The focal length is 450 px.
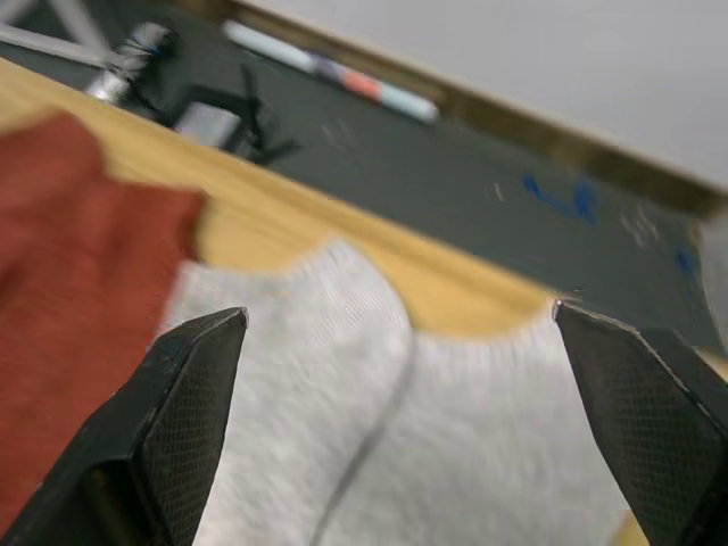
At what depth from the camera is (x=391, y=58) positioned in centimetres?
100.8

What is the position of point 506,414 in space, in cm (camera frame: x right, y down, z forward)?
(5.4, 5.5, 16.9)

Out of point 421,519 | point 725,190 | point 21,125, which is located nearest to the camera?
point 421,519

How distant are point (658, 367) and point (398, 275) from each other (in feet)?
0.429

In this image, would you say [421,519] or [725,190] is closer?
[421,519]

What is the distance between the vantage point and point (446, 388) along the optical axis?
17.4cm

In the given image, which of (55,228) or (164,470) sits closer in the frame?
(164,470)

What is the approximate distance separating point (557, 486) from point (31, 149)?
28.2 centimetres

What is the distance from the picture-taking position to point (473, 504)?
15.6 cm

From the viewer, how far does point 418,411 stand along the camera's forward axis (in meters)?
0.170

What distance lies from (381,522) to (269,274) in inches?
4.20

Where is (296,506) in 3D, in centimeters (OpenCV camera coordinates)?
(-2.4, 8.3, 15.4)

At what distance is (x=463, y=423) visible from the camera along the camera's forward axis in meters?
0.168

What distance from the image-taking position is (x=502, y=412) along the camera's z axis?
0.170m

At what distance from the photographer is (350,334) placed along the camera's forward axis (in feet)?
0.598

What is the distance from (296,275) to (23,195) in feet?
0.452

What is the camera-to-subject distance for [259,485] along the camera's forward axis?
157mm

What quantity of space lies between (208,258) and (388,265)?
8.1cm

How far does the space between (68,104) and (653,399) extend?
11.30 inches

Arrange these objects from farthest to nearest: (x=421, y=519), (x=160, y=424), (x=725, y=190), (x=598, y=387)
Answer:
1. (x=725, y=190)
2. (x=421, y=519)
3. (x=598, y=387)
4. (x=160, y=424)

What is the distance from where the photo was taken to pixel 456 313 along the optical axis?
0.617 ft

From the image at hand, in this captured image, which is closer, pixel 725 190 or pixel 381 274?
pixel 381 274

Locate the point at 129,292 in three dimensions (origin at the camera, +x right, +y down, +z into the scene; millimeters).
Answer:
(-101, 10, 190)
